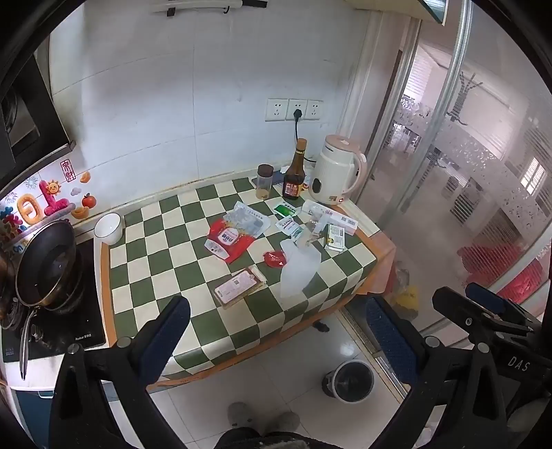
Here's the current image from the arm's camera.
[request] Tell me how far into the scene the point at x=276, y=103 sits, measured from the camera. Answer in m.
[reply] It's roughly 0.628 m from the lens.
[request] Which object lies further away from the lens, the point at x=256, y=285 or the point at x=346, y=298?
[reply] The point at x=346, y=298 sits farther back.
[request] Tell me the distance from the viewpoint to the point at x=424, y=148. Answer in m.
[reply] About 0.567 m.
[request] Estimate depth: the point at x=330, y=240. Answer in m.
[reply] Looks like 0.649 m.
